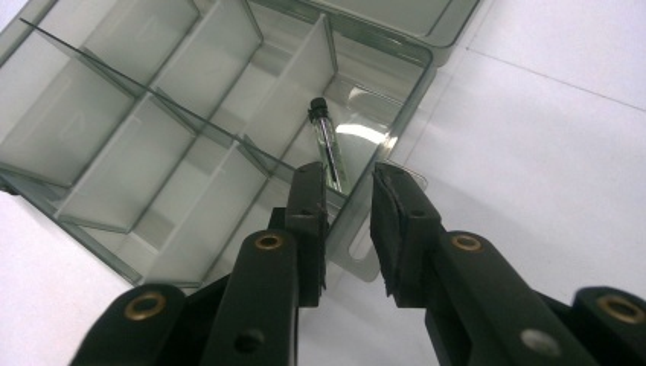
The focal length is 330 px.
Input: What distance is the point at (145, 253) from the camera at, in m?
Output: The camera is 0.16 m from the point at (145, 253).
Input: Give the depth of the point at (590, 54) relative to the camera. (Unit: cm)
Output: Maybe 16 cm.
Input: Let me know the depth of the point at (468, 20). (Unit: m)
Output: Close to 0.17 m.
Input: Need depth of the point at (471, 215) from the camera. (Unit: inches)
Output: Looks like 6 in.
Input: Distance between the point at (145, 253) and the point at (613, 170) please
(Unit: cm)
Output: Straight line: 22 cm.
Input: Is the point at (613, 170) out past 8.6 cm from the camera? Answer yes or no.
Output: yes
